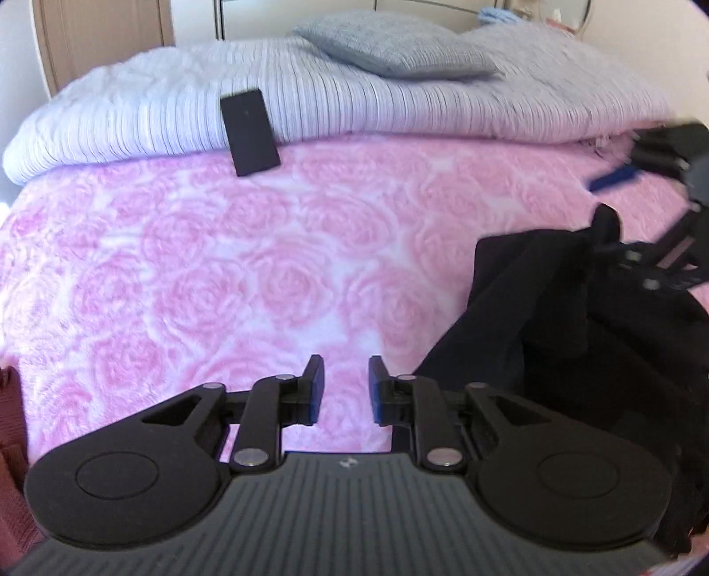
Measured from the camera, the spot at (570, 136) is 0.658 m away.
The distance from the camera to the spot at (148, 271) is 0.393 m.
By my estimate, the spot at (281, 251) is 0.433 m from the camera.
The distance between the lens and the spot at (86, 200) is 0.480 m.
In the comparison between the spot at (190, 374) and the spot at (287, 200), the closer to the camera is the spot at (190, 374).
As the crow flies, the spot at (287, 200) to the spot at (570, 136) is 0.756 m.
The camera is separated from the spot at (108, 205) by 0.478 m.
